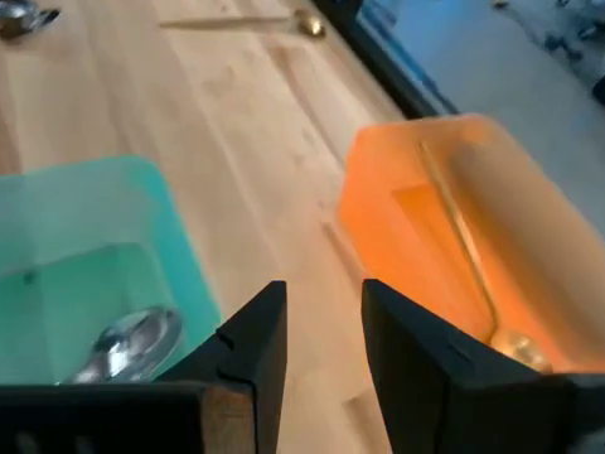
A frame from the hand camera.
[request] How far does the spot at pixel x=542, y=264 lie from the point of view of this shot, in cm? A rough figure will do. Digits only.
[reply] 28
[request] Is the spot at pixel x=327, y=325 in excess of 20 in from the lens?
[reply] No
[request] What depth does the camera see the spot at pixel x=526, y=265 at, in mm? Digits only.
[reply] 292
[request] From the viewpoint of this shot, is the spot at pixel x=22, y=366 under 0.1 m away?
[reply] No
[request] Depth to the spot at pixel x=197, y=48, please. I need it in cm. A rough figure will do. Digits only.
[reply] 39
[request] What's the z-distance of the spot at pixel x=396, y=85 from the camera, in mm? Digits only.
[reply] 405
